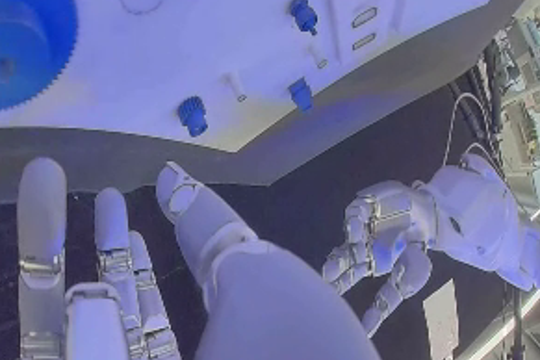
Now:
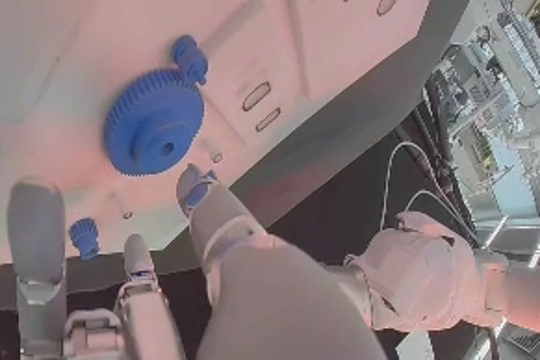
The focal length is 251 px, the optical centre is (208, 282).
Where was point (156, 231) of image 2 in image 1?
[240, 128]
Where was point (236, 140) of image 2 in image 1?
[334, 53]
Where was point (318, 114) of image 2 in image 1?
[396, 48]
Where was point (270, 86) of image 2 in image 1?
[376, 11]
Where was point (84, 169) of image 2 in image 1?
[219, 43]
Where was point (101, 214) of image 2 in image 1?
[211, 95]
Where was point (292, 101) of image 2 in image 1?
[385, 30]
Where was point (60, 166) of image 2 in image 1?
[203, 32]
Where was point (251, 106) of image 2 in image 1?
[358, 25]
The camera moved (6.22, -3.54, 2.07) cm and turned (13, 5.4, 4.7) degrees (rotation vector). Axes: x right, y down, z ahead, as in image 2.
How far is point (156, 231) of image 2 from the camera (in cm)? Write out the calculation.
Match in image 1: (240, 128)
Lens distortion: too large to triangulate
Depth: about 29.0 cm
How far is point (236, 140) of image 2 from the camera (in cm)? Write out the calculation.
Match in image 1: (334, 53)
Lens distortion: too large to triangulate
Depth: about 21.3 cm
